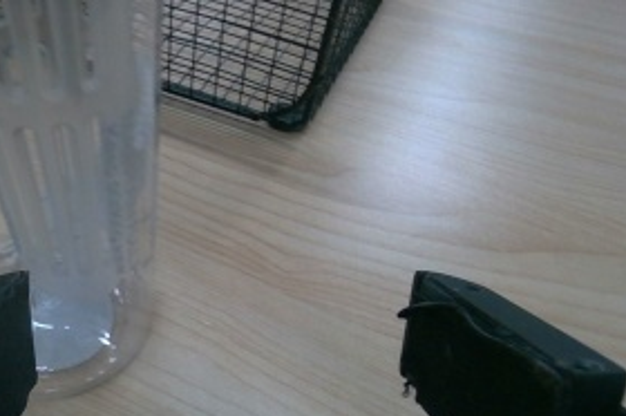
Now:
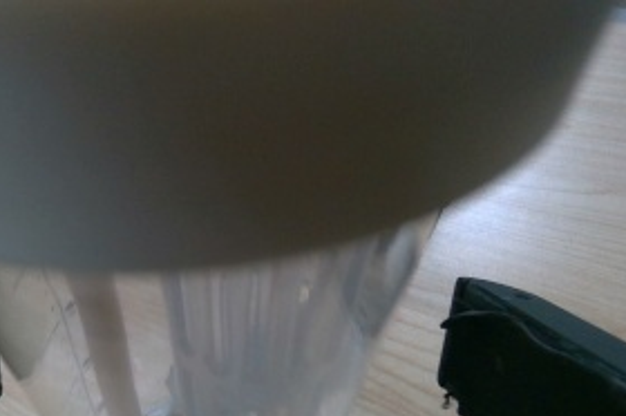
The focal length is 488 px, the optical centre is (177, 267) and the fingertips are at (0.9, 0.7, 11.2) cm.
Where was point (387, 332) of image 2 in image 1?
[244, 195]
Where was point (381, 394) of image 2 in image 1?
[239, 252]
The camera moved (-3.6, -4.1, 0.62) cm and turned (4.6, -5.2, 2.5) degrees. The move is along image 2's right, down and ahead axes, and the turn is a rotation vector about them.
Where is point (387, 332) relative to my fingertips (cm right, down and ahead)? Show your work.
In image 1: (244, 195)
Lens distortion: small
Corrected for the turn = (244, 195) rotated by (-4.6, 5.2, -2.5) degrees = (287, 230)
Parallax in y = 230 - 332 = -102 px
Pixels from centre = 230 - 267 = -37 px
Depth = (focal length * move down - pixels from centre * move ahead) / parallax = (488 * (-4.1) - (-37) * 0.62) / (-102) = (-2000.8 - (-22.94)) / (-102) = -1977.86 / (-102) = 19.4 cm
Right of the camera = (x - centre x) * depth / focal length = (387 - 177) * 19.4 / 488 = 8.3 cm
Down from the camera = (y - centre y) * depth / focal length = (332 - 267) * 19.4 / 488 = 2.6 cm
From the fingertips = (right, down, depth) - fingertips = (8.3, 2.6, 19.4) - (0.9, 0.7, 11.2) = (7.4, 1.9, 8.2) cm
Would the fingertips close on that exact spot? no
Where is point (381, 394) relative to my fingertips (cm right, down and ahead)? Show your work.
In image 1: (239, 252)
Lens distortion: small
Corrected for the turn = (239, 252) rotated by (-4.6, 5.2, -2.5) degrees = (285, 288)
Parallax in y = 288 - 394 = -106 px
Pixels from centre = 288 - 267 = 21 px
Depth = (focal length * move down - pixels from centre * move ahead) / parallax = (488 * (-4.1) - 21 * 0.62) / (-106) = (-2000.8 - 13.02) / (-106) = -2013.82 / (-106) = 19.0 cm
Right of the camera = (x - centre x) * depth / focal length = (381 - 177) * 19.0 / 488 = 7.9 cm
Down from the camera = (y - centre y) * depth / focal length = (394 - 267) * 19.0 / 488 = 4.9 cm
From the fingertips = (right, down, depth) - fingertips = (7.9, 4.9, 19.0) - (0.9, 0.7, 11.2) = (7.0, 4.2, 7.8) cm
Would the fingertips close on that exact spot? no
